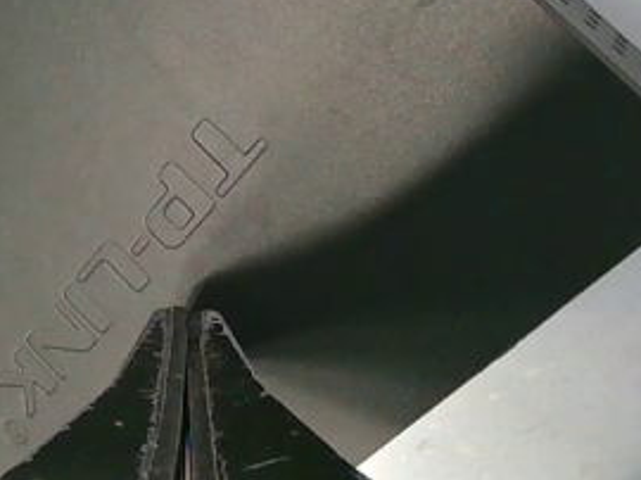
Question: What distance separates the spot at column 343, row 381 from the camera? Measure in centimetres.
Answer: 14.2 centimetres

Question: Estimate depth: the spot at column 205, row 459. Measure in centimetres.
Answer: 8.8 centimetres

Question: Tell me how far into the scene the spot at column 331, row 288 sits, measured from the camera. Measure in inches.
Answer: 5.4 inches

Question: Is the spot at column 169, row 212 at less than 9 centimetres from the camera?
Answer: no

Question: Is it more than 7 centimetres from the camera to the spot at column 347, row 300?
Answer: yes

